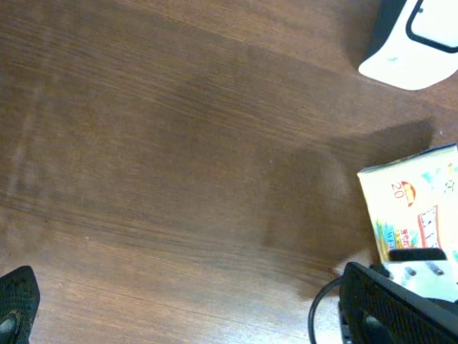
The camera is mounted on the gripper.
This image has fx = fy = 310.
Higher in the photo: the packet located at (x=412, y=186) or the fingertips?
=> The packet located at (x=412, y=186).
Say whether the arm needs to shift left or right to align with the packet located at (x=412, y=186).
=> Right.
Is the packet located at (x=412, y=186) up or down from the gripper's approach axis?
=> Down.
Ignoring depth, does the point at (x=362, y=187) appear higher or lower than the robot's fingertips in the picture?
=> Higher.
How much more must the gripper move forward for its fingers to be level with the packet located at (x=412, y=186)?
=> 23.2cm.
